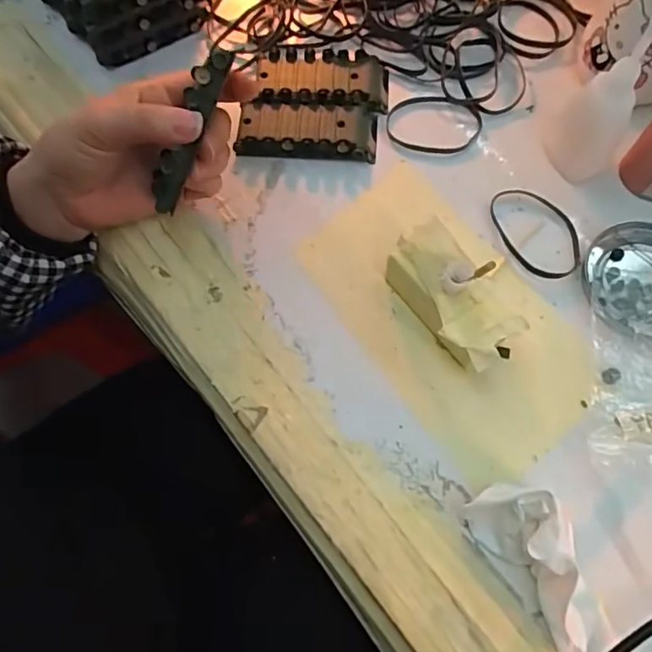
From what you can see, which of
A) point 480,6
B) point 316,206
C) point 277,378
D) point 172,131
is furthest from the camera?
point 480,6

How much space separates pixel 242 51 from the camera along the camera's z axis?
1.363ft

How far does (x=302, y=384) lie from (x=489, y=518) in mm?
124

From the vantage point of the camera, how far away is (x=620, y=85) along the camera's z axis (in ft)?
1.021

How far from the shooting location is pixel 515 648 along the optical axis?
264mm

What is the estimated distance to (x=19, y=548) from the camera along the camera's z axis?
16.47 inches

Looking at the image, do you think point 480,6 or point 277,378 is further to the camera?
point 480,6

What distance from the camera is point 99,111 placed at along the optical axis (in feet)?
0.909

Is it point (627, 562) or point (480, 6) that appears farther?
point (480, 6)

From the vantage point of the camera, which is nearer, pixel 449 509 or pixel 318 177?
pixel 449 509

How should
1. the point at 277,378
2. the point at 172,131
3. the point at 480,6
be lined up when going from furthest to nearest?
the point at 480,6, the point at 277,378, the point at 172,131

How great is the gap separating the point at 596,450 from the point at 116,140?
0.311m

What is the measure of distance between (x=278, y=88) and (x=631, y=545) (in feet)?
1.189

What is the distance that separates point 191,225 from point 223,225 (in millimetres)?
21

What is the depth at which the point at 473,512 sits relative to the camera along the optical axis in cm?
27.6

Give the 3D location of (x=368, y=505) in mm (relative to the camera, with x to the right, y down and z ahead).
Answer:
(23, 98, 293)

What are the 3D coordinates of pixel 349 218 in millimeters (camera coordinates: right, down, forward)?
(15, -71, 356)

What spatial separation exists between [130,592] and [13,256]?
0.279 metres

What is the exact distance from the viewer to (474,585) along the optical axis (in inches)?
10.88

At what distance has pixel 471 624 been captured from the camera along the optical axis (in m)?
0.269

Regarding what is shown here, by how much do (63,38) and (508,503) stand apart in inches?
18.22

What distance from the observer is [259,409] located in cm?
31.1

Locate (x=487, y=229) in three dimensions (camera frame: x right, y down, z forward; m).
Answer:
(0.107, -0.064, 0.356)
